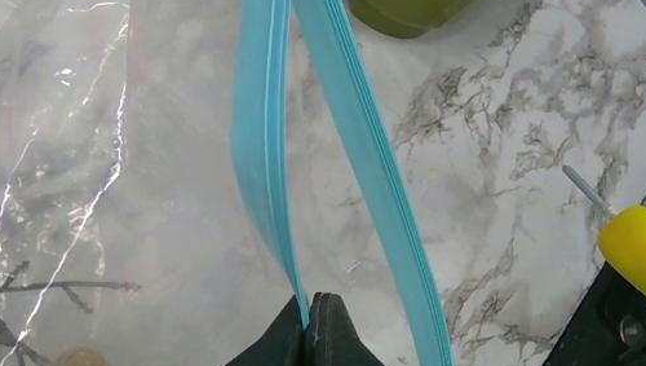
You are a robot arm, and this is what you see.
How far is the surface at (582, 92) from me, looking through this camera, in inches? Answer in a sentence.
The distance from the camera to the surface at (582, 92) is 20.9 inches.

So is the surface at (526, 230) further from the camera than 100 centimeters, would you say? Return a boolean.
false

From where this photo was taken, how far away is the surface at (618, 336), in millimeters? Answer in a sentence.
The camera is separated from the surface at (618, 336) by 446 millimeters.

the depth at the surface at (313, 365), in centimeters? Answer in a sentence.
The z-distance from the camera to the surface at (313, 365) is 9.6 centimeters.

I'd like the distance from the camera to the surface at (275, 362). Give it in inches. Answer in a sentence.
Looking through the camera, the surface at (275, 362) is about 3.7 inches away.

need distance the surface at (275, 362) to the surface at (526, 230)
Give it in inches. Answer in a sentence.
Between the surface at (275, 362) and the surface at (526, 230), the distance is 15.4 inches.

